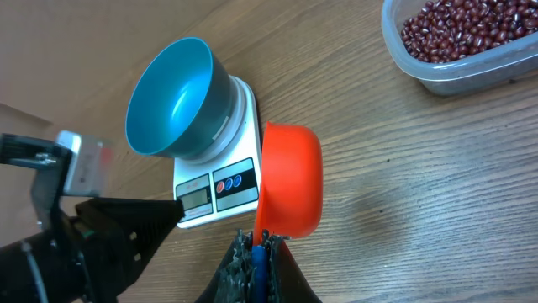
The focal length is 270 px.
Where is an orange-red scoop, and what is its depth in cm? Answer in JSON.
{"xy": [290, 204], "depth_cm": 12.3}
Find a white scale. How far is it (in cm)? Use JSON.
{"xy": [217, 178], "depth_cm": 36.9}
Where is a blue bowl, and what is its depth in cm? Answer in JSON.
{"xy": [180, 105], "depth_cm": 42.8}
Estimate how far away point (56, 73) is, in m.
0.699
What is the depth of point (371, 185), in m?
0.277
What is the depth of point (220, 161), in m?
0.372
